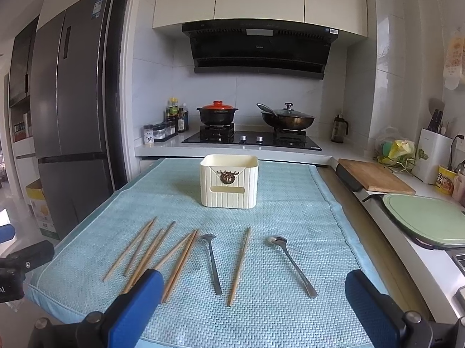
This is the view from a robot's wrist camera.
If the wrist turned the camera toward the green board seen at x=439, y=222, would it be turning right or left?
Answer: Right
If the image centre were the origin and the x-axis pointed left, would the wooden board seen at x=373, y=176's x value be negative or positive?
Answer: Negative
Suppose two copies of the green board seen at x=439, y=222 slid sideways at the same speed in opposite directions. Which way, right or left, is the one that exits the photo first going?
Answer: Right
